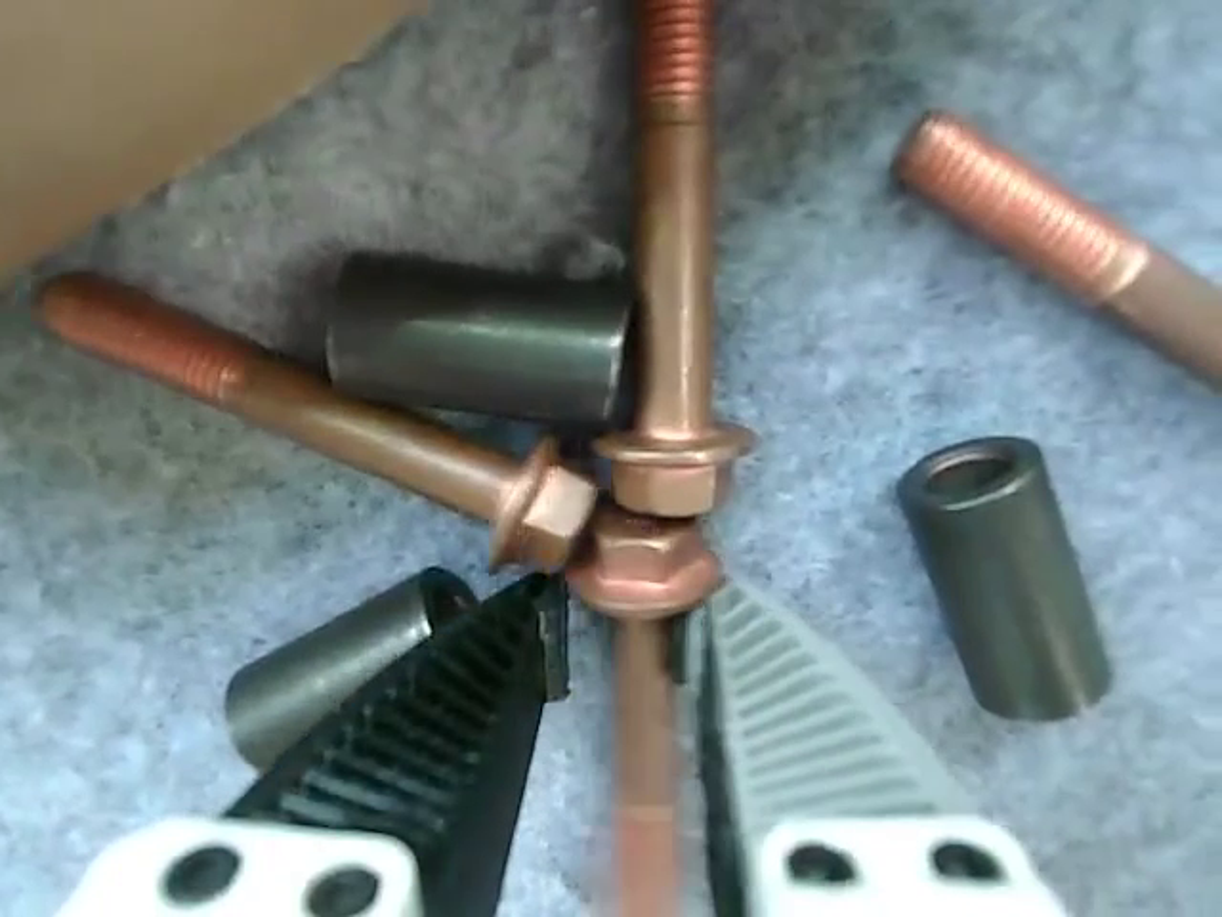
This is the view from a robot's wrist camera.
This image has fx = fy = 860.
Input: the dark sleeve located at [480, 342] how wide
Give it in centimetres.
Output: The breadth of the dark sleeve located at [480, 342] is about 1.6 cm.
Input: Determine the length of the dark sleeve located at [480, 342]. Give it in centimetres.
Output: The estimate for the length of the dark sleeve located at [480, 342] is 3.2 cm.
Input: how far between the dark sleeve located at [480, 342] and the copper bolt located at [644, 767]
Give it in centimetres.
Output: The dark sleeve located at [480, 342] and the copper bolt located at [644, 767] sit about 6.2 cm from each other.
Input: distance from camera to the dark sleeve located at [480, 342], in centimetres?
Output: The distance from the camera to the dark sleeve located at [480, 342] is 9.0 cm.
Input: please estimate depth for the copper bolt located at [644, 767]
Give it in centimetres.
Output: Seen from the camera, the copper bolt located at [644, 767] lies at a depth of 11.6 cm.
